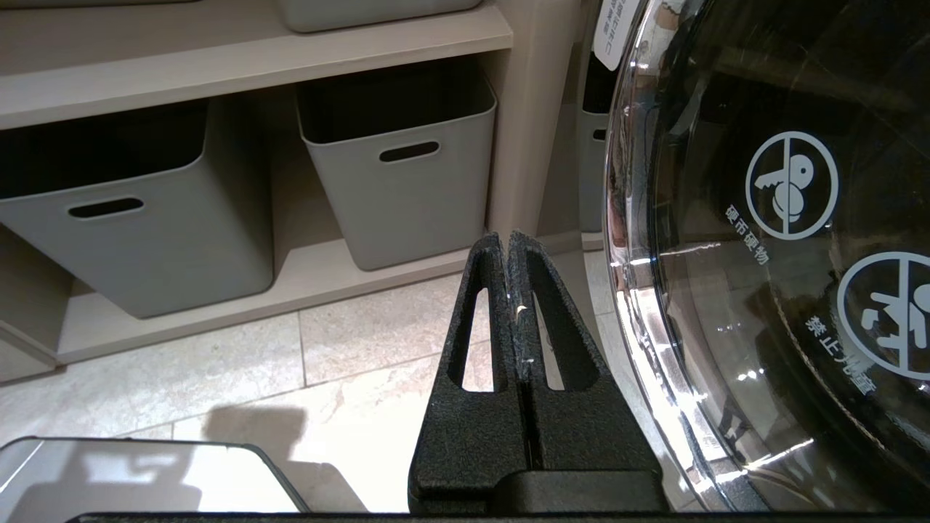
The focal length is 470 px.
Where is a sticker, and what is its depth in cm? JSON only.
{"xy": [793, 176], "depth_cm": 22.2}
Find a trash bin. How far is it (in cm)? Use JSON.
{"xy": [402, 107], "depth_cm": 77.5}
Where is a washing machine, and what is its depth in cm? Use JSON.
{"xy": [757, 251], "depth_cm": 24.8}
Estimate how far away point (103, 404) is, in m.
0.703
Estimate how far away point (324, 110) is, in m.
0.749
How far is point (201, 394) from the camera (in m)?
0.714
